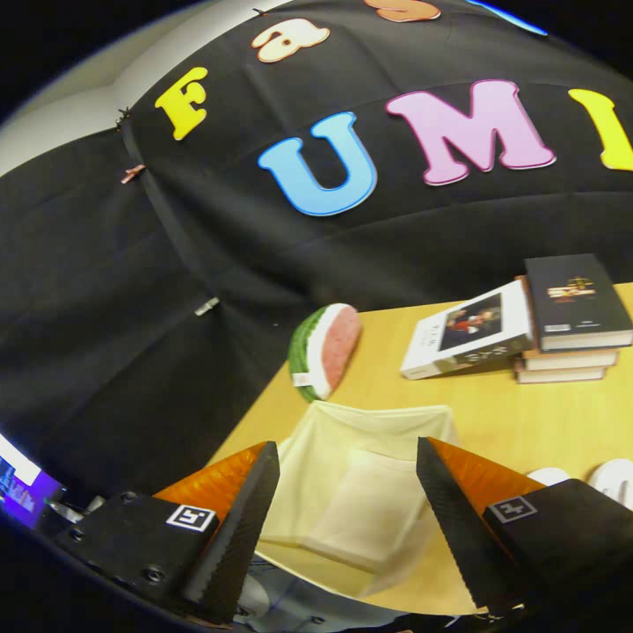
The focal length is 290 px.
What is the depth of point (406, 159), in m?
0.57
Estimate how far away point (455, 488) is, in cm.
9.0
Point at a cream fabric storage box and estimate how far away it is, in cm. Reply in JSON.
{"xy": [360, 475], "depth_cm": 39.9}
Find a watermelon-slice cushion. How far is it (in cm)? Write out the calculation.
Pixel: (325, 350)
Endpoints: (292, 336), (349, 362)
Apparent size = sqrt((349 - 292)^2 + (362 - 336)^2) = 63 px
Physical size: about 14.4 cm
Distance = focal length * physical size / apparent size = 290 * 14.4 / 63 = 66.3 cm
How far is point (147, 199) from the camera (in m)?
0.83
